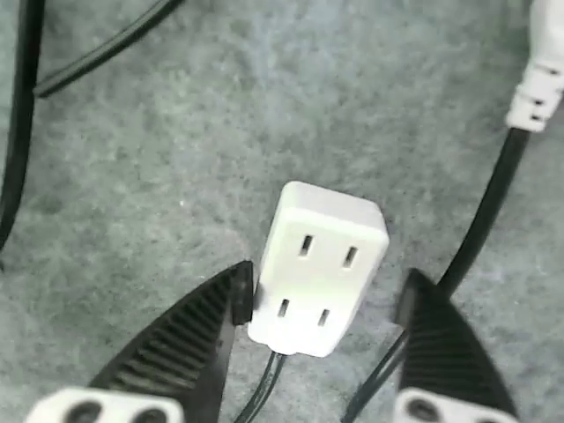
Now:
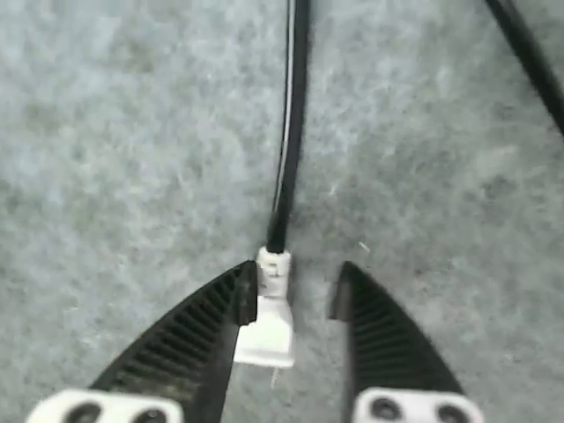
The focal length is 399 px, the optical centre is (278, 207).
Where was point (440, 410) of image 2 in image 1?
on the gripper
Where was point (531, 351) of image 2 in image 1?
out of view
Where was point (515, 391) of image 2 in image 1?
out of view
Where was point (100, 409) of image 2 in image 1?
on the gripper
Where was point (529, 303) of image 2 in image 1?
out of view
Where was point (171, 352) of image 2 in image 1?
on the gripper
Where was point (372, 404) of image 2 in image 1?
on the gripper
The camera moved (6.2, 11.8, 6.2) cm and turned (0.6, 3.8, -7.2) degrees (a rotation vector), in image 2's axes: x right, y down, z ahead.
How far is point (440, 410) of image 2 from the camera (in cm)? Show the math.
Match in image 1: it moves with the camera, so can't triangulate
Depth: about 7.4 cm
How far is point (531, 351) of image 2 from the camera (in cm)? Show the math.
Match in image 1: out of view, so can't triangulate
Depth: about 14.5 cm
